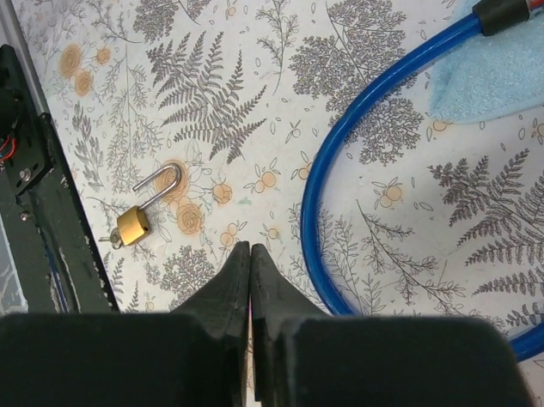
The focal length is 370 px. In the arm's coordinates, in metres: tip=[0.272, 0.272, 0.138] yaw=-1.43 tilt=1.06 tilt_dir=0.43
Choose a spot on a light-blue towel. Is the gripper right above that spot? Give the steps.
Light-blue towel: pixel (506, 72)
Spot straight below the gripper: (338, 250)
Gap right in the picture ≈ 0.106 m
Gap up in the picture ≈ 0.101 m
Picture right, in the arm's axes = (cos(yaw), sin(yaw)) = (cos(-1.43), sin(-1.43)) = (0.140, -0.990)
Picture up, in the arm's axes = (-sin(yaw), cos(yaw)) = (0.990, 0.140)
Move = gap right × picture right + gap up × picture up = 0.106 × (0.140, -0.990) + 0.101 × (0.990, 0.140) = (0.115, -0.091) m
Goal = tip + move = (0.272, 0.272) + (0.115, -0.091) = (0.387, 0.181) m
Distance to move = √(0.115² + (-0.091)²) = 0.147 m
Lined up (within 0.02 m)? 0.147 ≥ 0.02, so no
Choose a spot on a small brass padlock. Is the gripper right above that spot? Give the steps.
Small brass padlock: pixel (132, 228)
Spot straight below the gripper: (338, 250)
Gap right in the picture ≈ -0.186 m
Gap up in the picture ≈ 0.019 m
Picture right, in the arm's axes = (cos(yaw), sin(yaw)) = (cos(-1.43), sin(-1.43)) = (0.140, -0.990)
Picture up, in the arm's axes = (-sin(yaw), cos(yaw)) = (0.990, 0.140)
Move = gap right × picture right + gap up × picture up = -0.186 × (0.140, -0.990) + 0.019 × (0.990, 0.140) = (-0.007, 0.187) m
Goal = tip + move = (0.272, 0.272) + (-0.007, 0.187) = (0.265, 0.459) m
Distance to move = √((-0.007)² + 0.187²) = 0.187 m
Lined up (within 0.02 m)? 0.187 ≥ 0.02, so no
